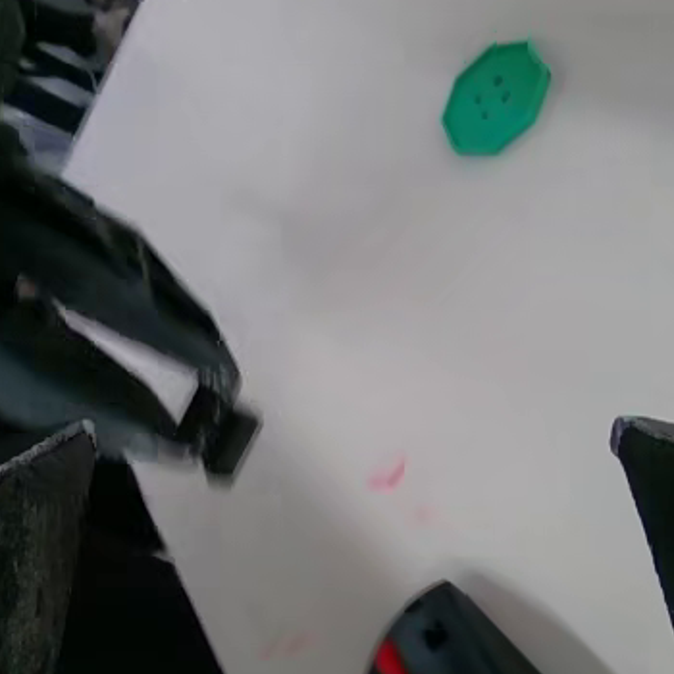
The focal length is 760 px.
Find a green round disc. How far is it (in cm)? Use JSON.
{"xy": [499, 99], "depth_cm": 28.7}
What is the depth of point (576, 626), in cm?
22.6
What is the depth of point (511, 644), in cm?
23.2
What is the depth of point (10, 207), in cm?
15.8
